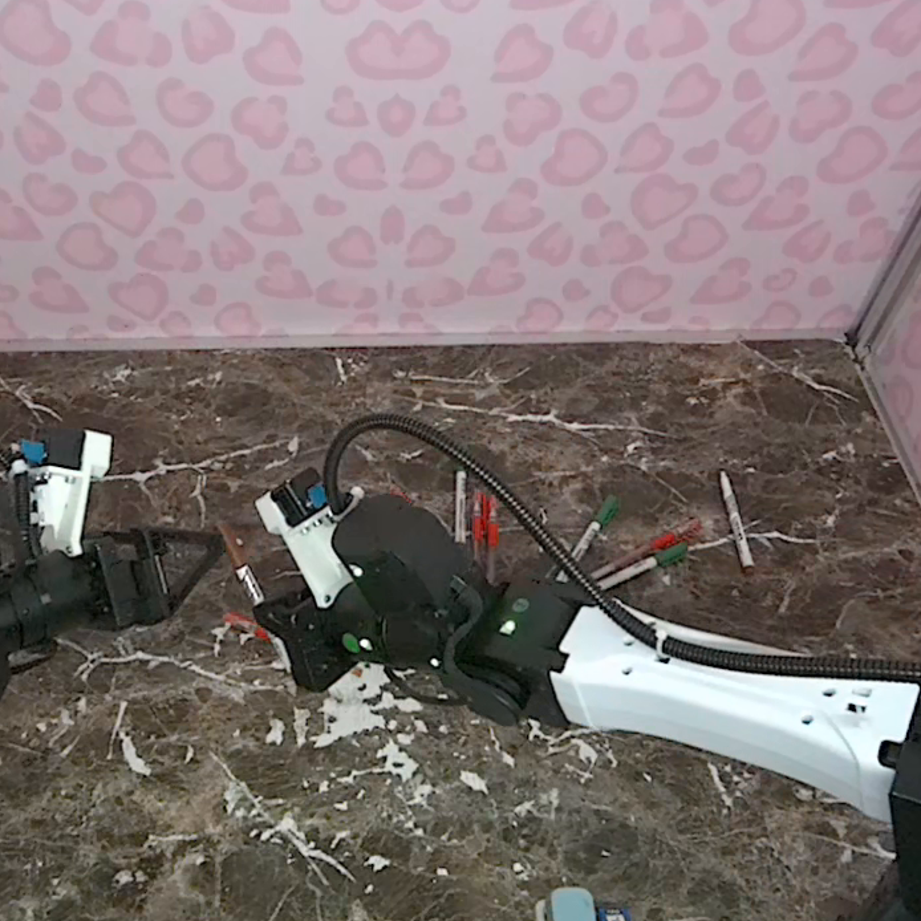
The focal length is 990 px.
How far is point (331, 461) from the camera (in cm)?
64.3
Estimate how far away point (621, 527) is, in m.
1.059
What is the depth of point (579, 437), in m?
1.138
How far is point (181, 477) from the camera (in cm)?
110.5
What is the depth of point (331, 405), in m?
1.177
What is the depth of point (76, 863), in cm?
84.6
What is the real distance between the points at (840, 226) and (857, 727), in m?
0.846
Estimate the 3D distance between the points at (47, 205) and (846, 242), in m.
0.925
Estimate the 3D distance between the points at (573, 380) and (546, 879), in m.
0.579
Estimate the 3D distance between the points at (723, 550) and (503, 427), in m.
0.272
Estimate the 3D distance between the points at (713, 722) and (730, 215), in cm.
77.6
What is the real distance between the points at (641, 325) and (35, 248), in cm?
74.9
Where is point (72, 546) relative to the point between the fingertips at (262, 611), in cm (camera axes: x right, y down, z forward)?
-12.3, -6.5, -10.9
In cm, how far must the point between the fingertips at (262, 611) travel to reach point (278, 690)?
18.0
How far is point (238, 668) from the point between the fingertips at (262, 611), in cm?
18.5
